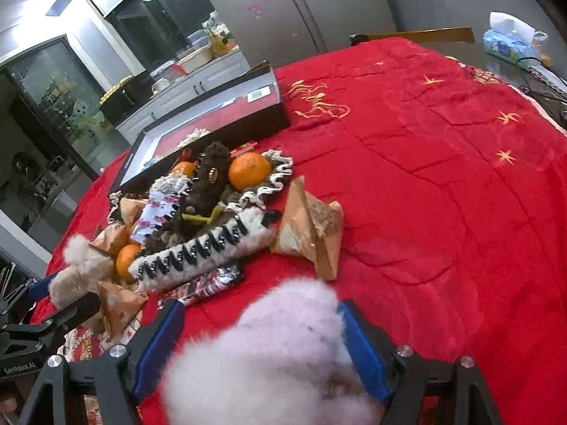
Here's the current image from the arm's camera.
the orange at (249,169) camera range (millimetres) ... 202
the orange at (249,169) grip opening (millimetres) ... 38
